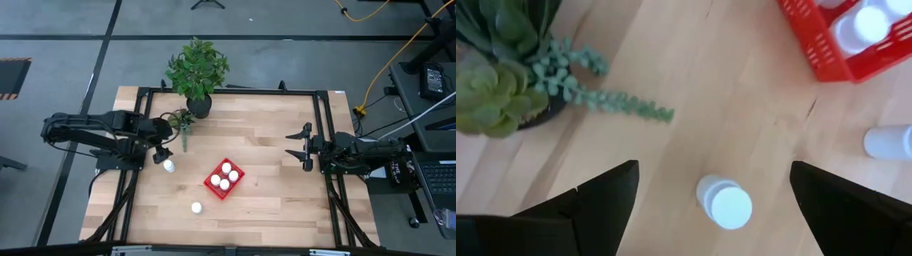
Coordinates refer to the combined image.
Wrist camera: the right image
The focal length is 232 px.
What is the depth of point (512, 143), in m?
0.244
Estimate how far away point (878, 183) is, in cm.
29.6
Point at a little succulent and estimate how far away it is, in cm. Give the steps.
Position in the image: (499, 78)
Endpoints: (502, 60), (502, 137)
Apparent size = 137 − 60 = 77 px
Physical size ≈ 5.9 cm
Depth = focal length × physical size ÷ apparent size = 232 × 5.9 ÷ 77 = 17.8 cm
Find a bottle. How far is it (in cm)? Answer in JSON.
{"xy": [725, 203], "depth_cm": 19.7}
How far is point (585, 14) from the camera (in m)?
0.265
